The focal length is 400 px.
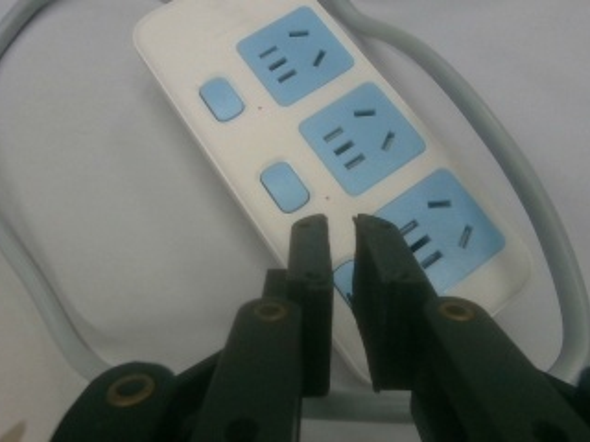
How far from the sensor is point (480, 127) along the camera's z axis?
0.174 m

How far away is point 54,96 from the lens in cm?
18.3

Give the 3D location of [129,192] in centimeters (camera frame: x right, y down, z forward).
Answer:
(-6.9, -1.2, 17.0)

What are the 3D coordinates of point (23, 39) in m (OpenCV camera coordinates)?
(-0.129, -0.086, 0.192)

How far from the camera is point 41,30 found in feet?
0.633

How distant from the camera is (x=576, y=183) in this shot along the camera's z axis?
0.167m

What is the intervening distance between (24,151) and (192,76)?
0.087 metres

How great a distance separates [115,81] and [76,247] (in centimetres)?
7.7

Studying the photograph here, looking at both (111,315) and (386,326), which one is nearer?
(386,326)

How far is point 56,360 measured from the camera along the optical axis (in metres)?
0.154

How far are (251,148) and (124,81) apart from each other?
0.084 m

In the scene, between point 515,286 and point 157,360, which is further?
point 157,360

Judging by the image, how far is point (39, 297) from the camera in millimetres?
156

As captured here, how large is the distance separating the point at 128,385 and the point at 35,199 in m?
0.145

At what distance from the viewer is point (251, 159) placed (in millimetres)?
141

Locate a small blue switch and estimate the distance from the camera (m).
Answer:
[284, 186], 0.138 m

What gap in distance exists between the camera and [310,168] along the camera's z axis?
0.457 feet

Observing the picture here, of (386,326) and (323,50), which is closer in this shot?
(386,326)
